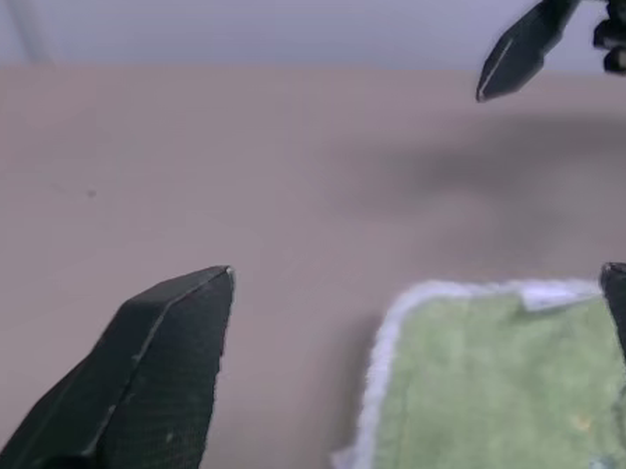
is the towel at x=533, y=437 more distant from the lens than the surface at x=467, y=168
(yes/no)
no
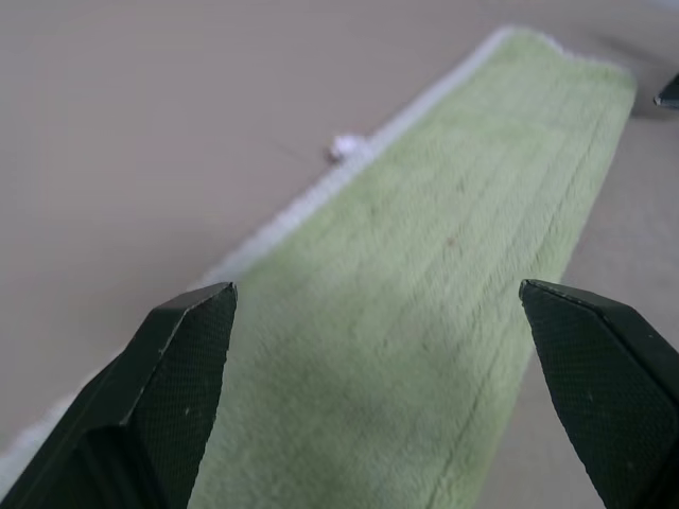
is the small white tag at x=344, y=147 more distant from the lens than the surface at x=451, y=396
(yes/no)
yes
